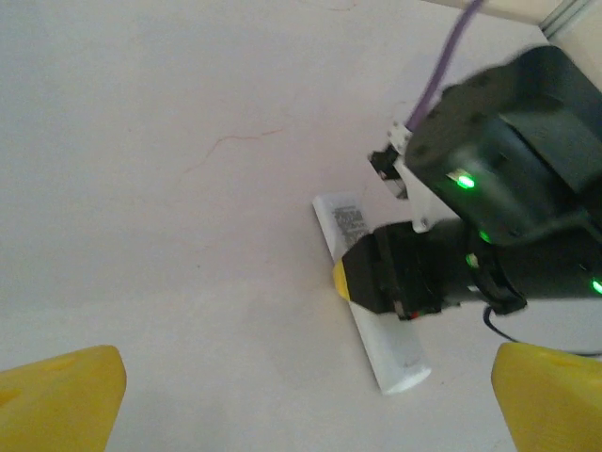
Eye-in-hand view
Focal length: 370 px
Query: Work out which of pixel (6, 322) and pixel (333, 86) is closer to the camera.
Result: pixel (6, 322)
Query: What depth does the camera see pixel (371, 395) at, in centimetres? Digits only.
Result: 29.9
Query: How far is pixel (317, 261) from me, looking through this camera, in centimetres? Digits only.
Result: 33.3
